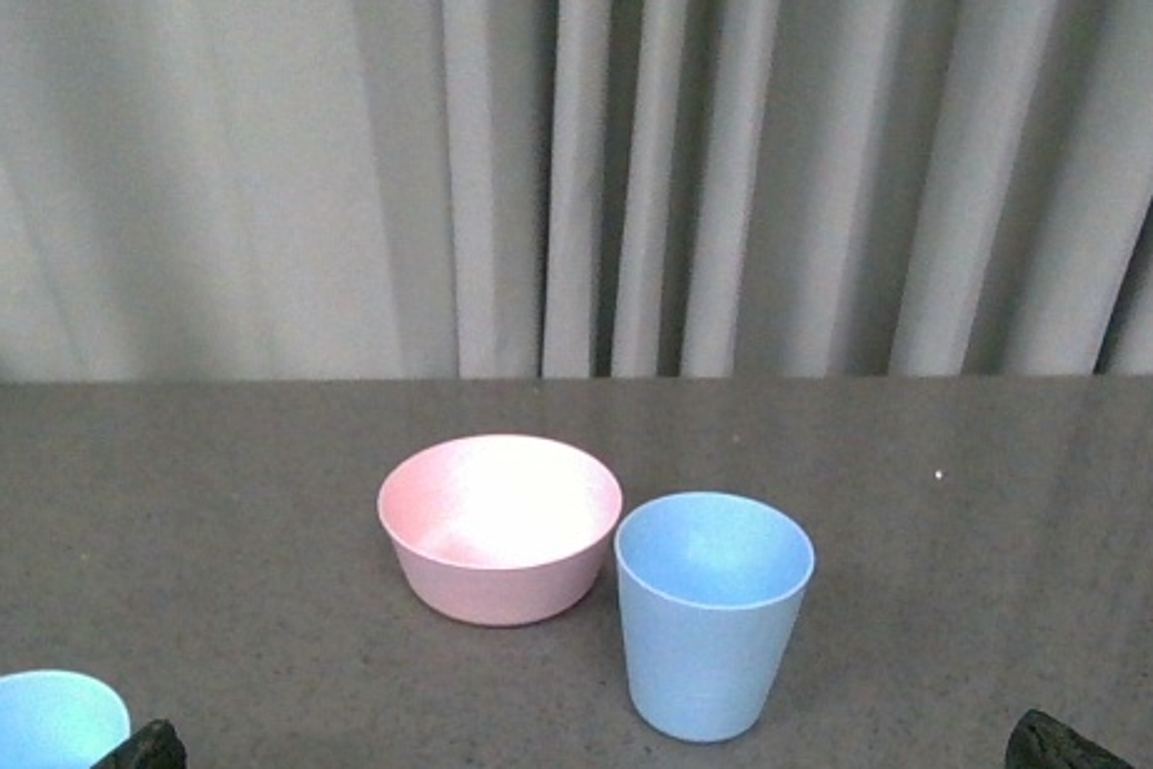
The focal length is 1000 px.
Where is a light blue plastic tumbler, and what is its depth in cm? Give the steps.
Position in the image: (717, 565)
Opposite edges: (654, 727), (734, 496)
Apparent size = sqrt((734 - 654)**2 + (727 - 496)**2) = 244 px
Physical size ~ 10.3 cm
Depth = focal length * physical size / apparent size = 1000 * 10.3 / 244 = 42.2 cm
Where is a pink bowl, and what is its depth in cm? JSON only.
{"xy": [495, 520], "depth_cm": 54.1}
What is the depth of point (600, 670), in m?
0.454
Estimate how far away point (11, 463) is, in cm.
62.0
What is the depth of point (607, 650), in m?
0.465
